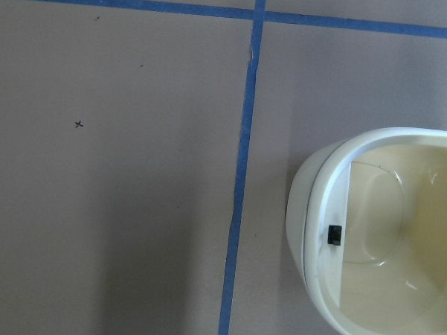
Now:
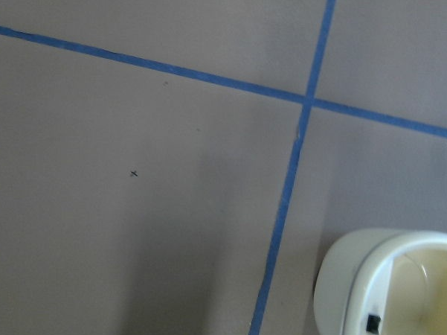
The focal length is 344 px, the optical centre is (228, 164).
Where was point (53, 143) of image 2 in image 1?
out of view
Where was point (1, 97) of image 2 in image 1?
out of view
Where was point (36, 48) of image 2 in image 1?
out of view
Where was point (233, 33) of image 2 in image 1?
out of view
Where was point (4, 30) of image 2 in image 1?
out of view
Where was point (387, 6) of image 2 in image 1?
out of view
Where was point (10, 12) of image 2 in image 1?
out of view
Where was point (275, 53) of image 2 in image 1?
out of view
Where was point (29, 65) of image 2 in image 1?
out of view
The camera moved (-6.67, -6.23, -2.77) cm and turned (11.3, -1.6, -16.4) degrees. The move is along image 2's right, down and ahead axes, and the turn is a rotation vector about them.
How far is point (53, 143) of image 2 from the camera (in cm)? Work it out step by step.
Match in image 1: out of view, so can't triangulate
Depth ~ 39.6 cm
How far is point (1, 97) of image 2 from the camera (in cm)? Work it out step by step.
Match in image 1: out of view, so can't triangulate
Depth ~ 40.9 cm
